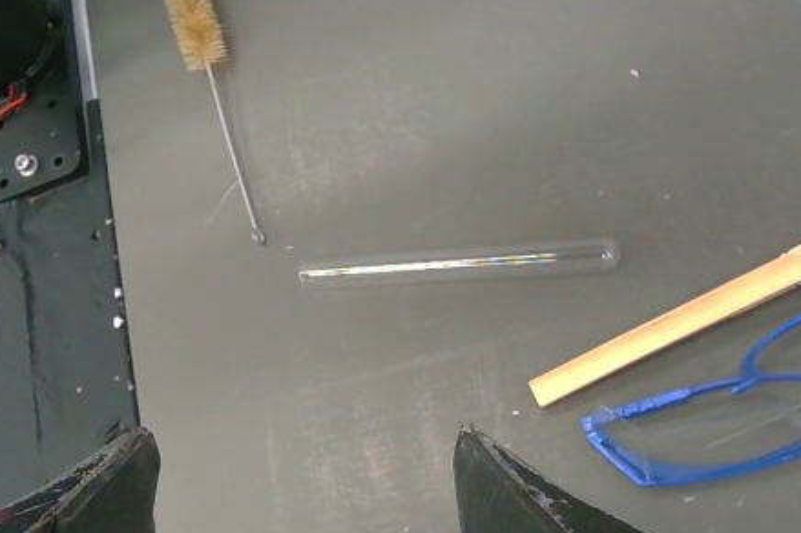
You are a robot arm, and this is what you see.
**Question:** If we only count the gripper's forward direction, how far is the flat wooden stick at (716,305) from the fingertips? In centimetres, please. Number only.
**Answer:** 12.1

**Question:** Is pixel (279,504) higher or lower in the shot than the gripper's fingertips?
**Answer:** lower

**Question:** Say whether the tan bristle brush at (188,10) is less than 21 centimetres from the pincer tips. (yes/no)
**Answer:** no

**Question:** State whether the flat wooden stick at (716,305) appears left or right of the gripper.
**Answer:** right

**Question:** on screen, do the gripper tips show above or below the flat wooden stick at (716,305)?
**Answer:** below

